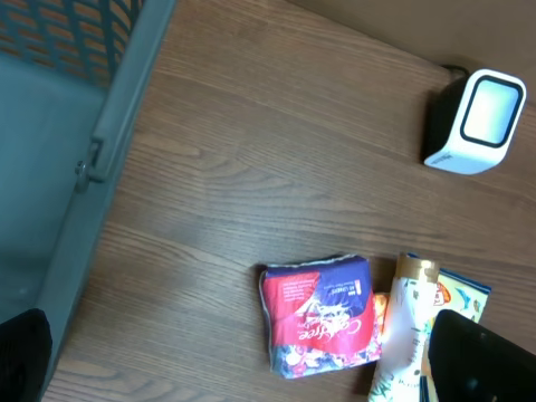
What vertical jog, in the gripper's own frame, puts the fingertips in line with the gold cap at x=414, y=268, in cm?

Shift 19 centimetres down.

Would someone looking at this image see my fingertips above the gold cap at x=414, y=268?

No.

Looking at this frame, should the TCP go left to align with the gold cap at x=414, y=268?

No

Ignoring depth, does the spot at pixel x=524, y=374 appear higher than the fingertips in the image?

No.

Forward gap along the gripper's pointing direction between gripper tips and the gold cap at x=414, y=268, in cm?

About 28 centimetres, forward only.

